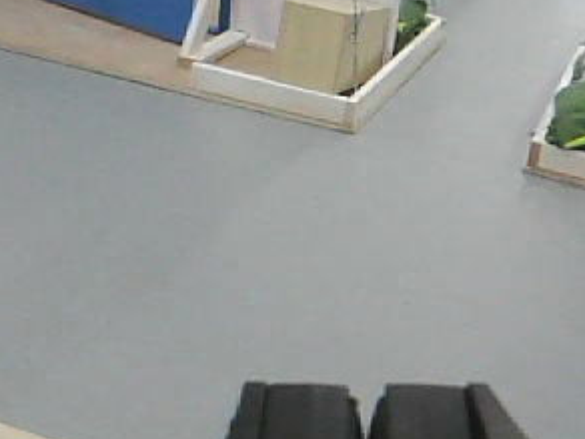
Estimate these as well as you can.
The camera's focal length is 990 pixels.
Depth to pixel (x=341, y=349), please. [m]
1.873m
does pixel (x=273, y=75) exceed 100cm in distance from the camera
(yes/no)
yes
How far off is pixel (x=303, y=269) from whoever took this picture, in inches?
84.0in
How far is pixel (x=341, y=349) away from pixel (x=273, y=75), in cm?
135.1cm
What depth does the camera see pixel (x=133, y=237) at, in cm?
219.1cm
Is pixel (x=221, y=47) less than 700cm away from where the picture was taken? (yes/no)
yes
